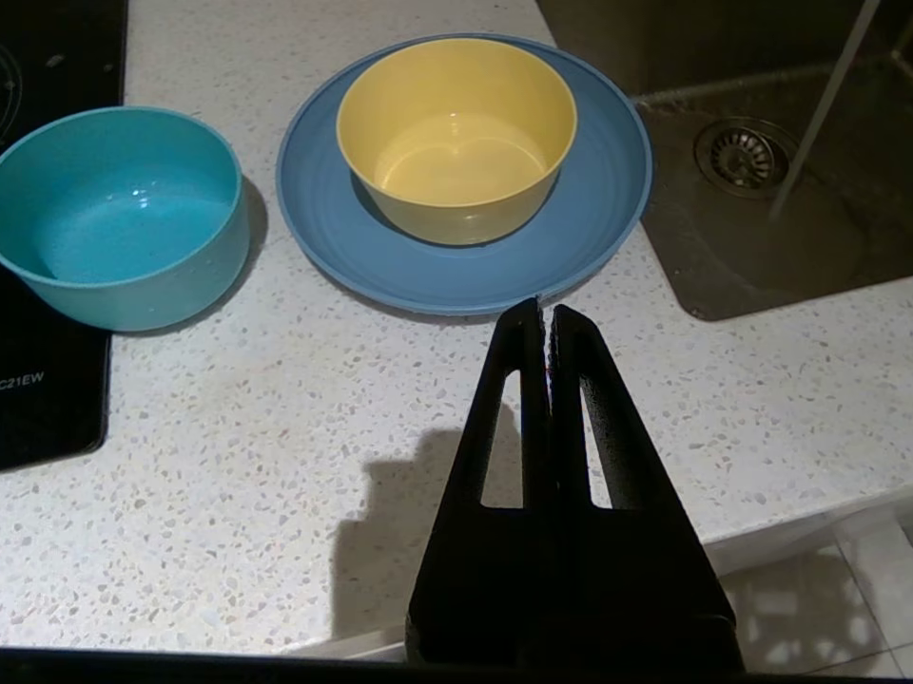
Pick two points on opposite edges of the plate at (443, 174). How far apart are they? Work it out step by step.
Actual span ~ 20.3 cm
Edges: (276, 174), (650, 174)
Span in the image = 650 - 276 = 374 px
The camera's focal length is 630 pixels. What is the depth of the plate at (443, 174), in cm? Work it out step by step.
Distance from the camera = focal length * actual span / span in the image = 630 * 20.3 / 374 = 34.2 cm
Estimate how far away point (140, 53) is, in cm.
43.3
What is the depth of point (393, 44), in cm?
43.6
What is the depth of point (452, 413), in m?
0.305
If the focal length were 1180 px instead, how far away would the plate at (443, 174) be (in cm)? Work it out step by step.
Distance from the camera = focal length * actual span / span in the image = 1180 * 20.3 / 374 = 64.0 cm
